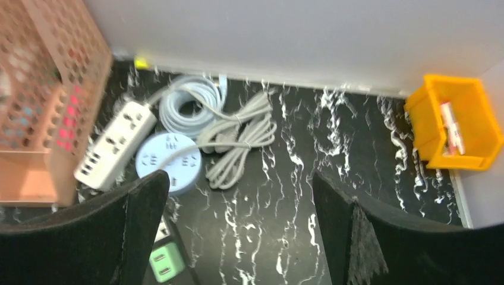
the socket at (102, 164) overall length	15.9 cm
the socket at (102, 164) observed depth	42.1 cm
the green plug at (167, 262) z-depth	32.9 cm
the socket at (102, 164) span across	6.0 cm
